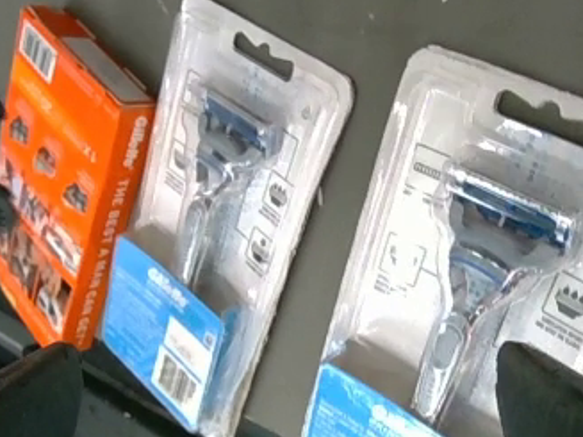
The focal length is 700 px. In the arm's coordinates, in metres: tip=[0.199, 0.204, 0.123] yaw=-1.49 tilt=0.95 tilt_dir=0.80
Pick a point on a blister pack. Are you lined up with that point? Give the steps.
Blister pack: at (528, 214)
Where the gripper would land if it went straight down: (501, 279)
Gap right in the picture ≈ 0.005 m
Gap up in the picture ≈ 0.021 m
Picture right, in the arm's axes = (cos(yaw), sin(yaw)) = (cos(-1.49), sin(-1.49)) = (0.081, -0.997)
Picture up, in the arm's axes = (-sin(yaw), cos(yaw)) = (0.997, 0.081)
Move = gap right × picture right + gap up × picture up = 0.005 × (0.081, -0.997) + 0.021 × (0.997, 0.081) = (0.021, -0.003) m
Goal = tip + move = (0.199, 0.204) + (0.021, -0.003) = (0.220, 0.201) m
Distance to move = √(0.021² + (-0.003)²) = 0.021 m
Lined up (within 0.02 m)? 0.021 ≥ 0.02, so no
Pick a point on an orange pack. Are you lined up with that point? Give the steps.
Orange pack: at (81, 116)
Where the gripper would land if it went straight down: (501, 279)
Gap right in the picture ≈ -0.220 m
Gap up in the picture ≈ 0.047 m
Picture right, in the arm's axes = (cos(yaw), sin(yaw)) = (cos(-1.49), sin(-1.49)) = (0.081, -0.997)
Picture up, in the arm's axes = (-sin(yaw), cos(yaw)) = (0.997, 0.081)
Move = gap right × picture right + gap up × picture up = -0.220 × (0.081, -0.997) + 0.047 × (0.997, 0.081) = (0.029, 0.223) m
Goal = tip + move = (0.199, 0.204) + (0.029, 0.223) = (0.228, 0.427) m
Distance to move = √(0.029² + 0.223²) = 0.225 m
Lined up (within 0.02 m)? 0.225 ≥ 0.02, so no
